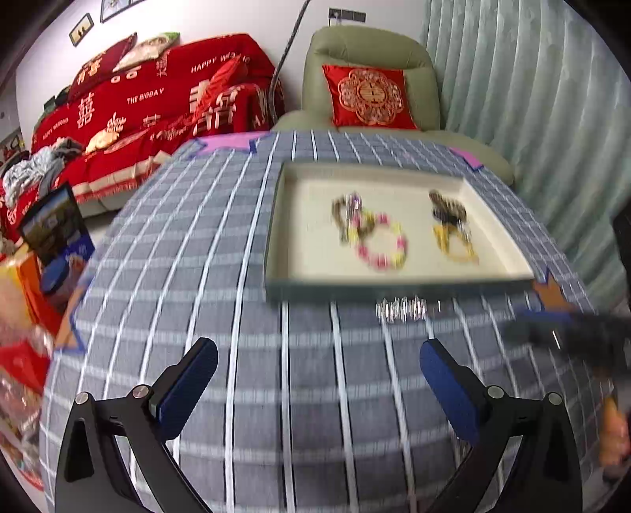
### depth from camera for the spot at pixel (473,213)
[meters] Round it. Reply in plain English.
The camera sees the spot at pixel (473,213) at a depth of 0.31 meters.

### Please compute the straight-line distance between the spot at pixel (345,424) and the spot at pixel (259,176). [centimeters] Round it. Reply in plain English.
The straight-line distance between the spot at pixel (345,424) and the spot at pixel (259,176) is 34 centimeters.

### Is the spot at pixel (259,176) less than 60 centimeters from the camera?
Yep

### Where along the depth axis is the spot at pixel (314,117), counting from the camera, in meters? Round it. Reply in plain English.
The camera is separated from the spot at pixel (314,117) by 0.80 meters.

